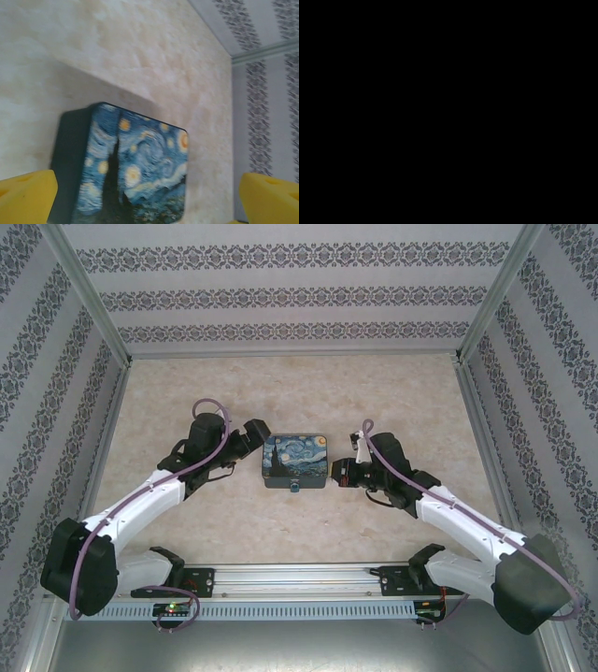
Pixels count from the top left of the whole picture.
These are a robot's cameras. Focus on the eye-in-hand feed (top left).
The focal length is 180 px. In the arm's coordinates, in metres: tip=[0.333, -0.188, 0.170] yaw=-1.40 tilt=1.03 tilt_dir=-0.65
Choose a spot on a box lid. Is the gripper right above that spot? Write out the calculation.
Box lid: pixel (136, 168)
Spot straight below the gripper: (34, 161)
Offset right in the picture: about 0.075 m
Offset up in the picture: about -0.007 m
Picture right, in the arm's axes = (cos(yaw), sin(yaw)) = (cos(-1.40), sin(-1.40)) = (0.170, -0.985)
Picture up, in the arm's axes = (-sin(yaw), cos(yaw)) = (0.985, 0.170)
Move = offset right * picture right + offset up * picture up = 0.075 * (0.170, -0.985) + (-0.007) * (0.985, 0.170) = (0.006, -0.075) m
Goal = tip + move = (0.333, -0.188) + (0.006, -0.075) = (0.339, -0.263) m
Length of the move = sqrt(0.006^2 + (-0.075)^2) = 0.075 m
Lined up (within 0.02 m)? 0.075 >= 0.02, so no
